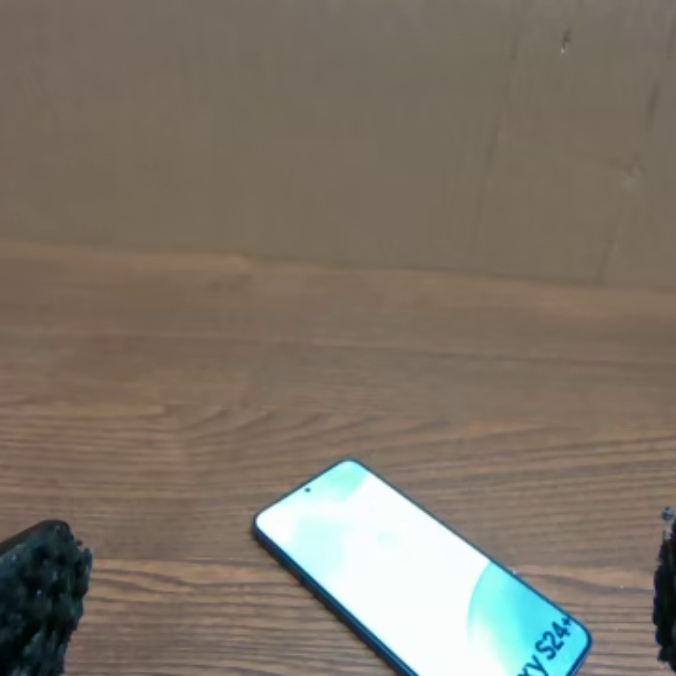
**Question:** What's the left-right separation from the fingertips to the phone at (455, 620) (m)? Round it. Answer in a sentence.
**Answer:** For the fingers to line up with the phone at (455, 620), the hand should shift 0.03 metres right.

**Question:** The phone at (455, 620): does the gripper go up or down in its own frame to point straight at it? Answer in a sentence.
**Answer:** For pointing at the phone at (455, 620), the required vertical shift in gripper coordinates is down.

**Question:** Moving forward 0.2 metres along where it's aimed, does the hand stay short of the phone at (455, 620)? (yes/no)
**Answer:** No

